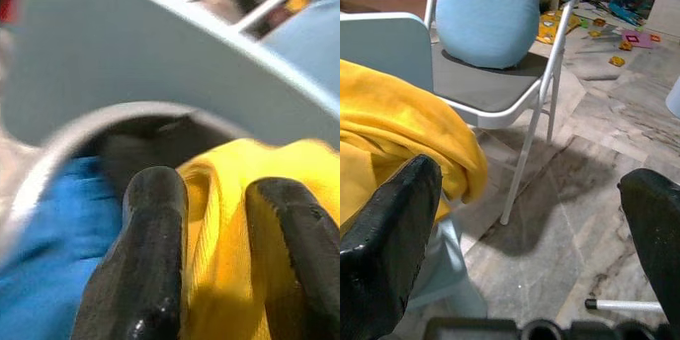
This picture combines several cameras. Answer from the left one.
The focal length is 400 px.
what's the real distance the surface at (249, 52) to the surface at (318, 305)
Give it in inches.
12.3in

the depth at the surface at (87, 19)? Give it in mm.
303mm

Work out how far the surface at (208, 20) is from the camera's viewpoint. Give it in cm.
31.9cm

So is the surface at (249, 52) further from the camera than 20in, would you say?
nope

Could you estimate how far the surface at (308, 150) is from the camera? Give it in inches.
5.7in

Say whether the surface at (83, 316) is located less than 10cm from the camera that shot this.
yep

